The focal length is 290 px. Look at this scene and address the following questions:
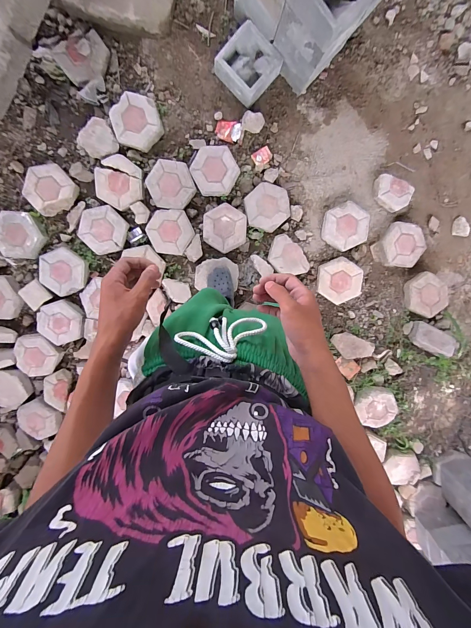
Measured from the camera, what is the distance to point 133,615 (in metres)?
0.139

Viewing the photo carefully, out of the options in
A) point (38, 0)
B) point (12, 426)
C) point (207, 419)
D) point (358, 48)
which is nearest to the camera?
point (207, 419)

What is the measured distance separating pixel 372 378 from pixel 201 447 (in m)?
1.356

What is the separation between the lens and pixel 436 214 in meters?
1.378

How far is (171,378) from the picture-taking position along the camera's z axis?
1.288 ft

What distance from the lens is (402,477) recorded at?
1505 mm

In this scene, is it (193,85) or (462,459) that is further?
(462,459)

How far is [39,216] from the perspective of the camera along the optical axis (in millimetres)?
1263

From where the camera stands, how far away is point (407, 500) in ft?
5.067

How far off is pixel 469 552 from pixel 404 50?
221.7 centimetres

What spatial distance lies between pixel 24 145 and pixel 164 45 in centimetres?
70.2

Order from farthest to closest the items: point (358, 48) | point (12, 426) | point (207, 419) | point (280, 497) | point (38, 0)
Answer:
1. point (12, 426)
2. point (358, 48)
3. point (38, 0)
4. point (207, 419)
5. point (280, 497)

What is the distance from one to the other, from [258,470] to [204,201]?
126.8 centimetres

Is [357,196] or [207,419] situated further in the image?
[357,196]

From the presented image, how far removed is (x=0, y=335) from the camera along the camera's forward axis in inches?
50.62

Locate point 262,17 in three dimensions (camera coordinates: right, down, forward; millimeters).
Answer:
(98, -1069, 1049)

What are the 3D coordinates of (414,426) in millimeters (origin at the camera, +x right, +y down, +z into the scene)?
(906, 570, 1474)

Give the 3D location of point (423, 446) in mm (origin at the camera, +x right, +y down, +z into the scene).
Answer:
(974, 687, 1508)

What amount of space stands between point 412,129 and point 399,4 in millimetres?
459

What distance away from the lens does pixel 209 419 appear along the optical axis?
0.295m

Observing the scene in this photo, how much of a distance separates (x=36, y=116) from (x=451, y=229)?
189.9 centimetres

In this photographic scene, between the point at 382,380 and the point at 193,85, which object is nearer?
the point at 193,85

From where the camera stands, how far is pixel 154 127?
1.220m
